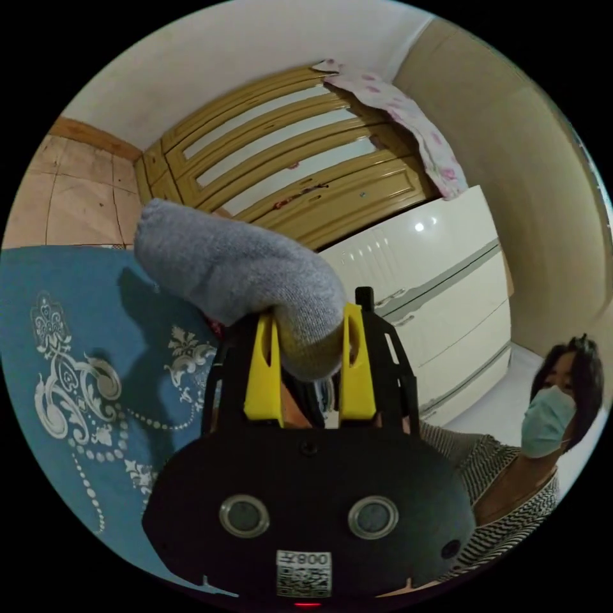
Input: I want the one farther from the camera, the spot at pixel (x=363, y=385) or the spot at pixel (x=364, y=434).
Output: The spot at pixel (x=363, y=385)
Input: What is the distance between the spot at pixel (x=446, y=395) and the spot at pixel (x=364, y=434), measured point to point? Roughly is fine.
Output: About 217 cm
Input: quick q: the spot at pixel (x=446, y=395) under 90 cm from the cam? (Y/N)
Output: N
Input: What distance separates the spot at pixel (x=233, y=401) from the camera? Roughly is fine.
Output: About 7 cm
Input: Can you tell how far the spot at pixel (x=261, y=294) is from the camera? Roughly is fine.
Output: About 9 cm
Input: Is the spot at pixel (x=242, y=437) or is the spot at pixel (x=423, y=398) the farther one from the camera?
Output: The spot at pixel (x=423, y=398)
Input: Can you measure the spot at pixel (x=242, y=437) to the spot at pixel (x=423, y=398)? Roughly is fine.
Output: About 197 cm
